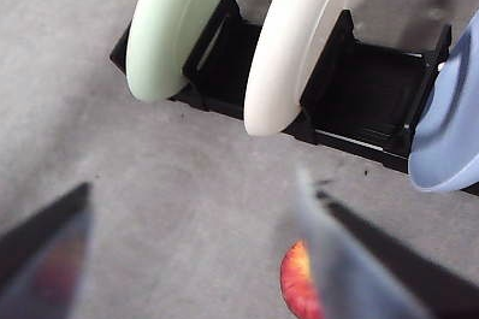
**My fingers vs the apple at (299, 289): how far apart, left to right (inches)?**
Roughly 3.0 inches right for the apple at (299, 289).

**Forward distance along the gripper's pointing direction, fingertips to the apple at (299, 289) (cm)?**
21.2 centimetres from the fingertips.

